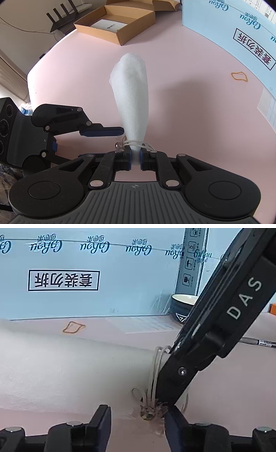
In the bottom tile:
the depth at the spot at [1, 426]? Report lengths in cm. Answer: Roughly 20.2 centimeters.
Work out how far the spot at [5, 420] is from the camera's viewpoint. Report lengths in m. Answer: Roughly 0.211 meters.
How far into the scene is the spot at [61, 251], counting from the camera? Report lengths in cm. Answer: Roughly 44.9 centimeters.
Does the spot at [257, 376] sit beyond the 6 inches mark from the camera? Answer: Yes.
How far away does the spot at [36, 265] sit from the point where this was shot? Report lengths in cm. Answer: Roughly 43.8 centimeters.
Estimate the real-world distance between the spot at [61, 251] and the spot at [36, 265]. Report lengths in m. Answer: Roughly 0.048 meters.
